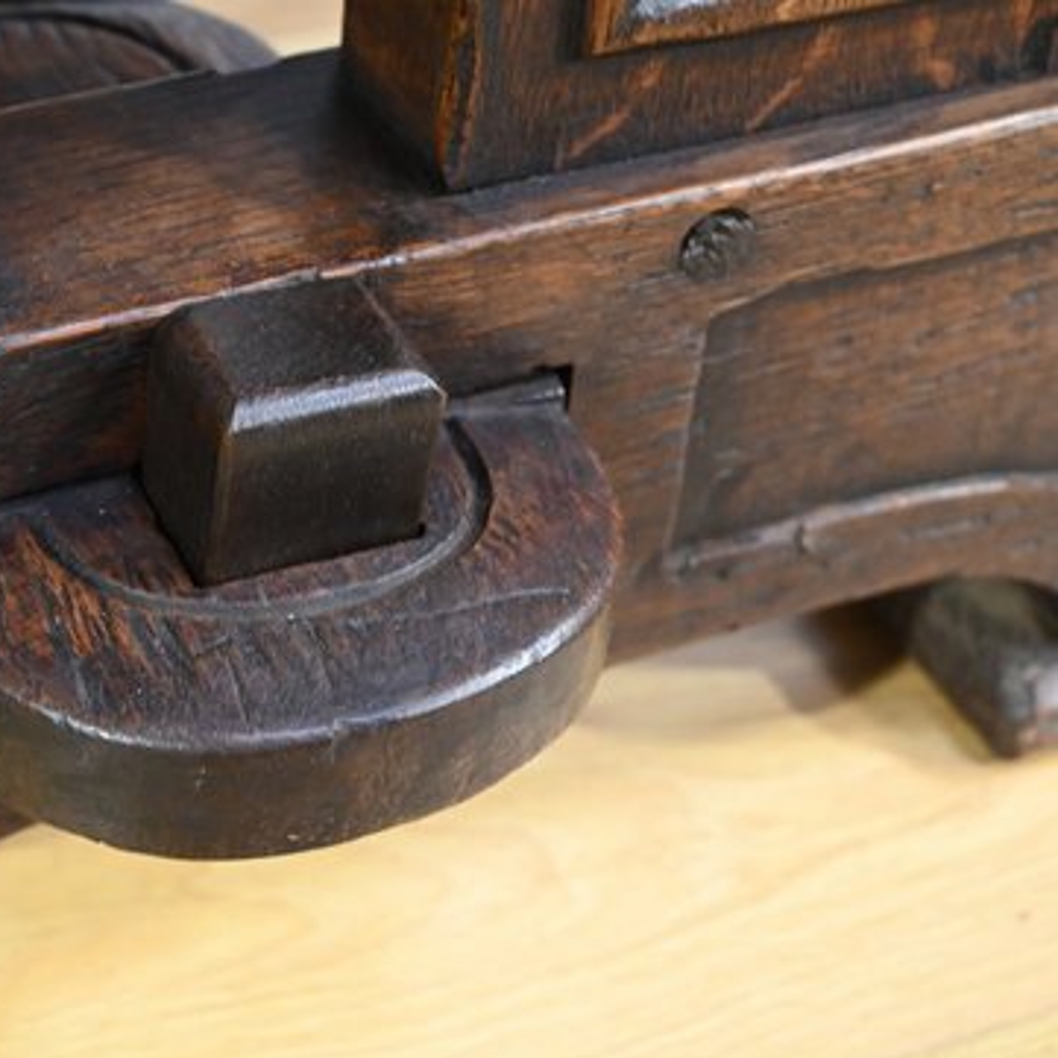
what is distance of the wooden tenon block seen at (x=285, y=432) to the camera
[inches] 23.4 inches
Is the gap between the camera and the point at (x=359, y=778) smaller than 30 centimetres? no
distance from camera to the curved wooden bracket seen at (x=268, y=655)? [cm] 60.1 centimetres
